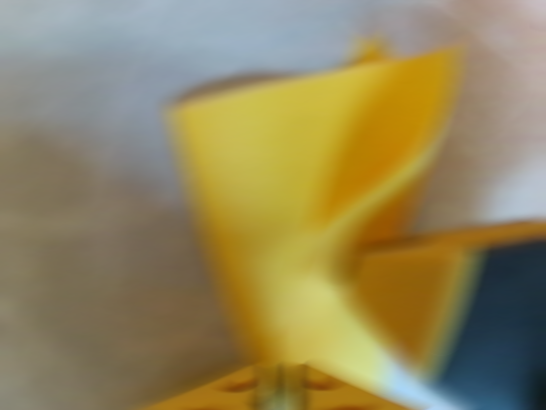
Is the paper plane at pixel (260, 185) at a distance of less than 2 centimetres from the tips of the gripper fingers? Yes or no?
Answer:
No.
